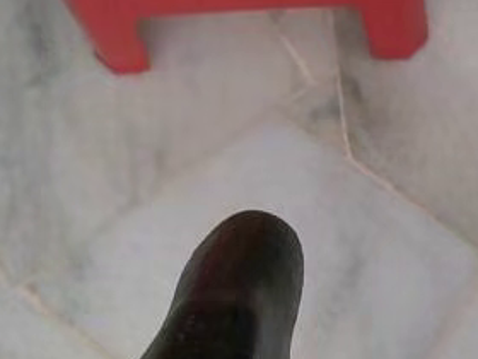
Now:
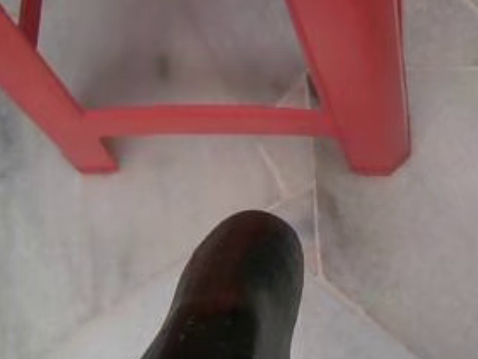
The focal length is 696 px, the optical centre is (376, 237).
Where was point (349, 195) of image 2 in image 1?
[371, 80]
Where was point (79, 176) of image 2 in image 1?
[112, 77]
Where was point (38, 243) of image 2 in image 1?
[76, 142]
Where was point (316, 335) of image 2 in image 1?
[348, 212]
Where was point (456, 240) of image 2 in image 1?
[477, 115]
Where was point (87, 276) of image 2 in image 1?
[125, 169]
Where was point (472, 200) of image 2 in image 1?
out of view
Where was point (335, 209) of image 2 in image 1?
[359, 93]
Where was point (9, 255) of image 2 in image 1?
[48, 154]
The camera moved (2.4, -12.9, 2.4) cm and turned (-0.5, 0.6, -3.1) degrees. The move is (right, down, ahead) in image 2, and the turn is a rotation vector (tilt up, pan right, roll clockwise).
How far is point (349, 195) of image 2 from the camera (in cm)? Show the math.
Same point in image 1: (371, 80)
Lens distortion: small
Without the rotation = (371, 80) rotated by (0.5, -0.6, 3.1) degrees = (372, 73)
Disparity in y = 73 − 195 = -122 px
Pixels from centre = 73 − 237 = -164 px
Depth = (focal length × move down − pixels from centre × move ahead) / disparity = (696 × (-12.9) − (-164) × 2.4) / (-122) = (-8978.4 − (-393.6)) / (-122) = -8584.8 / (-122) = 70.4 cm
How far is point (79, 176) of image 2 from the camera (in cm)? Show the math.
Same point in image 1: (112, 77)
Lens distortion: small
Without the rotation = (112, 77) rotated by (0.5, -0.6, 3.1) degrees = (112, 56)
Disparity in y = 56 − 176 = -120 px
Pixels from centre = 56 − 237 = -181 px
Depth = (focal length × move down − pixels from centre × move ahead) / disparity = (696 × (-12.9) − (-181) × 2.4) / (-120) = (-8978.4 − (-434.4)) / (-120) = -8544 / (-120) = 71.2 cm
